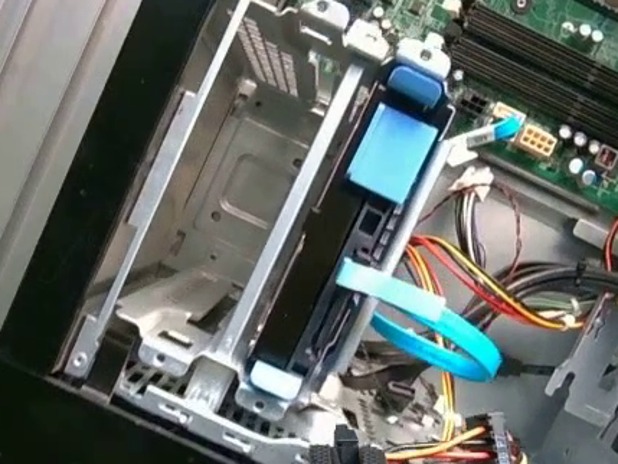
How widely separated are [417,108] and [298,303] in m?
0.074

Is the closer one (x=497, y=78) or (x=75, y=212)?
(x=75, y=212)

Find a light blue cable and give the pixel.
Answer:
(422, 317)

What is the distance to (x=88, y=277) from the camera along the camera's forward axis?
0.559 feet

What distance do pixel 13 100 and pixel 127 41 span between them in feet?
0.721

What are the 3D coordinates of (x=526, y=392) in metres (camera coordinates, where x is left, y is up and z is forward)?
(-0.132, -0.098, 0.341)

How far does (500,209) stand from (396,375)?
12.4 centimetres

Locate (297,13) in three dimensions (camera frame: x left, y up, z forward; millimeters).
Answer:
(4, 69, 182)

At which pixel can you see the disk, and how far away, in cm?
(363, 238), 18.8 cm

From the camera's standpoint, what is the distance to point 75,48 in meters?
0.344

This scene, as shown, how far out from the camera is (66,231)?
0.169 metres

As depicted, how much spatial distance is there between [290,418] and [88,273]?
8.3 cm

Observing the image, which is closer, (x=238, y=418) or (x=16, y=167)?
(x=238, y=418)

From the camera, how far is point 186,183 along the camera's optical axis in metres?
0.307

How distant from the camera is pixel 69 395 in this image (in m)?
0.171

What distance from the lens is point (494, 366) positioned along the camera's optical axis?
186mm

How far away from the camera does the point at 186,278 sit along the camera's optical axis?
0.298m

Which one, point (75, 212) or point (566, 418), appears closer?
point (75, 212)

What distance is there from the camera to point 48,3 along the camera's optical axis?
0.342m
